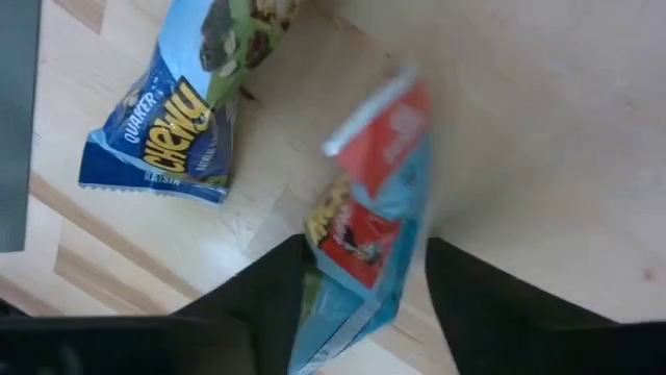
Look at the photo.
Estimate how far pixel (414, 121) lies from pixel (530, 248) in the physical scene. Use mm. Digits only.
54

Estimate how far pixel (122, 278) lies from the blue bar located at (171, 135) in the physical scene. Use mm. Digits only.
105

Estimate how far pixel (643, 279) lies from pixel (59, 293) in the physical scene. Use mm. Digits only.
240

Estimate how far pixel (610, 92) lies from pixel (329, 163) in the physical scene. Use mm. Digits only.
70

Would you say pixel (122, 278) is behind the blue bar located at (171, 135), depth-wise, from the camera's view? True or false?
True

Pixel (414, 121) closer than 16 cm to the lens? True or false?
True

